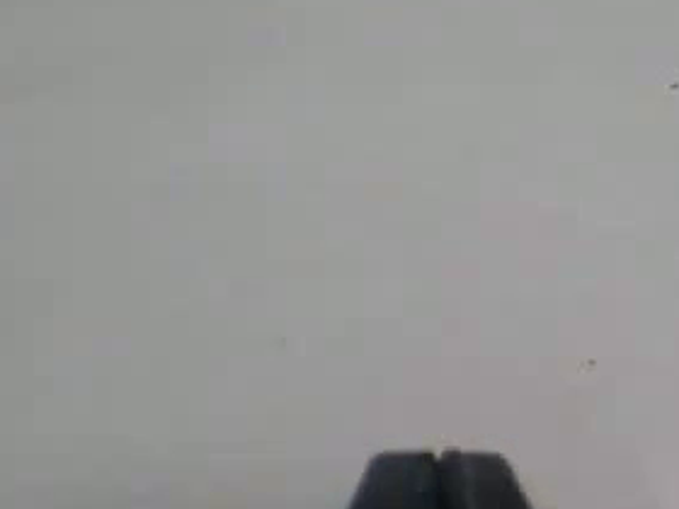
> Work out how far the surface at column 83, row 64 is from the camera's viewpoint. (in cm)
27.5 cm
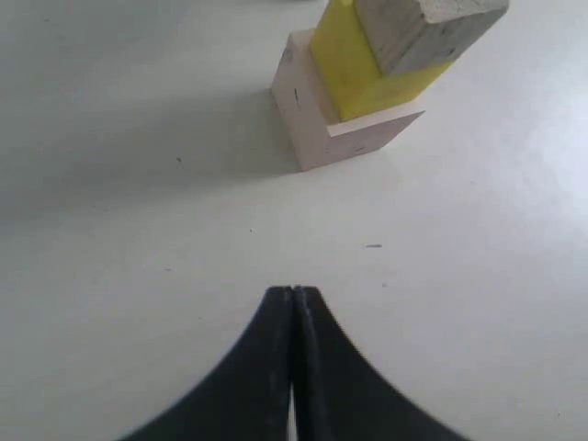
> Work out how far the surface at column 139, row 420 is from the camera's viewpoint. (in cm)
30.7 cm
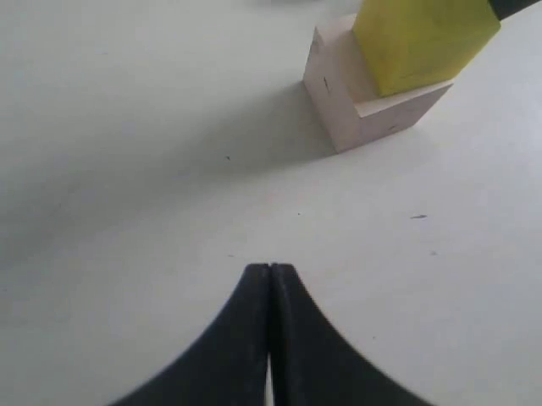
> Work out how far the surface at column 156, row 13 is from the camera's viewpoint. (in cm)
40.0 cm
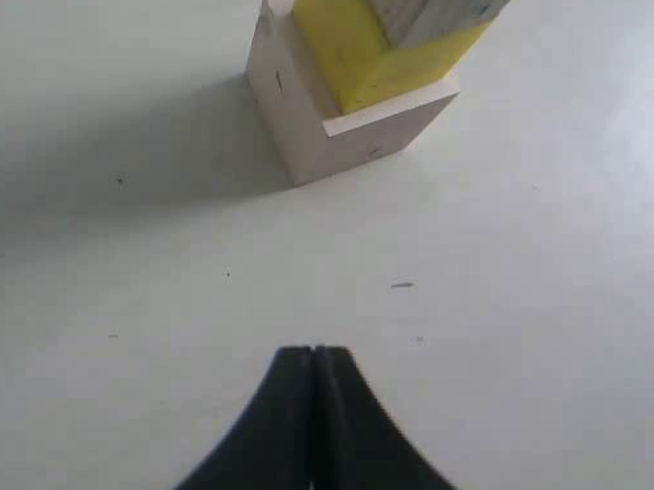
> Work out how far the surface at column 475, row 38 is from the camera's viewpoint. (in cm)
28.2 cm
